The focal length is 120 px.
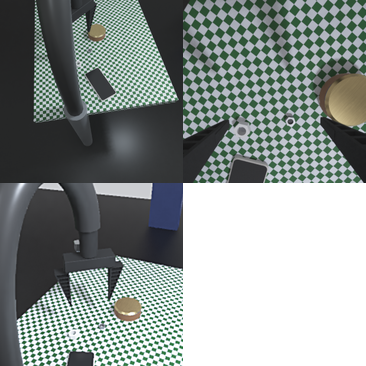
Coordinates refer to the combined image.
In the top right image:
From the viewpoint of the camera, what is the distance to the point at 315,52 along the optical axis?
0.21m

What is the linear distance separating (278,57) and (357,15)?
14.5cm

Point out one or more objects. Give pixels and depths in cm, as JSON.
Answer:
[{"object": "can", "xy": [344, 99], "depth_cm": 18.8}, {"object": "nut", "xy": [290, 123], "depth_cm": 22.6}]

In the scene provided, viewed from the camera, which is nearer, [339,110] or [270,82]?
[339,110]

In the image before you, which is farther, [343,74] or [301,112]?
[301,112]

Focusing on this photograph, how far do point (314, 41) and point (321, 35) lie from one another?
0.051ft

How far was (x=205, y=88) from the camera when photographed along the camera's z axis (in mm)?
222

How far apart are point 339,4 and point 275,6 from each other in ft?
0.34

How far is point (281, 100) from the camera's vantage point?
0.736ft

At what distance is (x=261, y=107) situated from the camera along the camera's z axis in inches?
8.92

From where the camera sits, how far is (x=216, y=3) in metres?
0.20

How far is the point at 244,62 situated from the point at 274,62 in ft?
0.17

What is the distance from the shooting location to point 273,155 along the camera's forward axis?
24.2 cm

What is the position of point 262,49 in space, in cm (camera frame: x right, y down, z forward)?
(-2.1, -7.2, 21.1)

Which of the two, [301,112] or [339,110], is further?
[301,112]

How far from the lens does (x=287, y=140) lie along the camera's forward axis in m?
0.24

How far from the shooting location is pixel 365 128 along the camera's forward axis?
23.2cm

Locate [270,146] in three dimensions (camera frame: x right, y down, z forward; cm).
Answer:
(-0.9, 10.6, 23.9)
